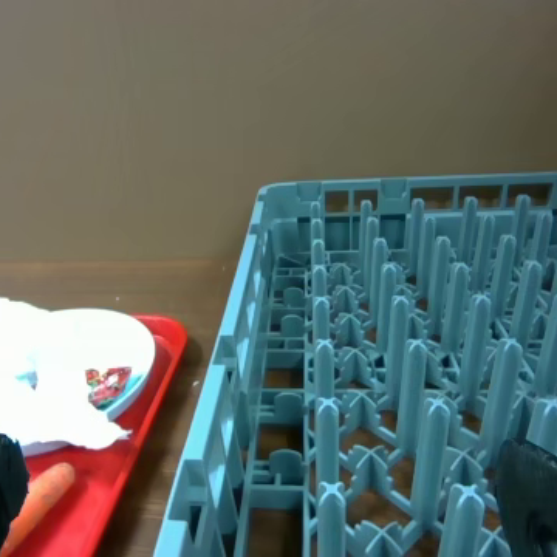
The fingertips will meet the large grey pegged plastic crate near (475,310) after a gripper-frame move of 14.4 centimetres to the right, 8.7 centimetres down and 22.4 centimetres forward.
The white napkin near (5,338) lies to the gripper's left.
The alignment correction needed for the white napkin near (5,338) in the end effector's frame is 20.2 centimetres to the left and 13.8 centimetres down.
